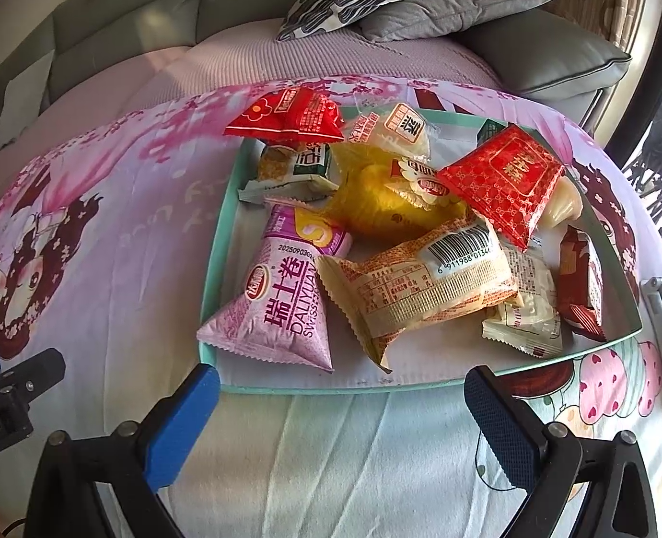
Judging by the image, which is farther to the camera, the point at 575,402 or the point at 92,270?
the point at 92,270

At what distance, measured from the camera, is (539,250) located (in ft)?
0.606

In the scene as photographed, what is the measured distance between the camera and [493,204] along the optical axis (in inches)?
5.38

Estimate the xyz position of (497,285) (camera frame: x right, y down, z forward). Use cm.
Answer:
(7.8, 0.7, 12.3)

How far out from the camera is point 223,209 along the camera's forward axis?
0.586 feet

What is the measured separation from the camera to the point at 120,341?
0.163 m

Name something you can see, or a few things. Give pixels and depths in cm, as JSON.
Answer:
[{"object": "tray", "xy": [430, 384], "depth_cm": 13.3}]

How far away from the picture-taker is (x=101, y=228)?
219 mm

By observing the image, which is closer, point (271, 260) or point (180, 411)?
point (180, 411)

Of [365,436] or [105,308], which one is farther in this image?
[105,308]

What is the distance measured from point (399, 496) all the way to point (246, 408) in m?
0.094

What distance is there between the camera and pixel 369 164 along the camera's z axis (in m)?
0.159

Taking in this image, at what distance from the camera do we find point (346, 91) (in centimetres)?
30.8

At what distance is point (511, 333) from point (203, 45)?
0.796m

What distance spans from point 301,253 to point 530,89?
491mm

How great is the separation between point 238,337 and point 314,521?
0.340 feet

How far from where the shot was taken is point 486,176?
0.463 feet

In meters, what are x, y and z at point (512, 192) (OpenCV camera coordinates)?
(0.101, -0.044, 0.139)
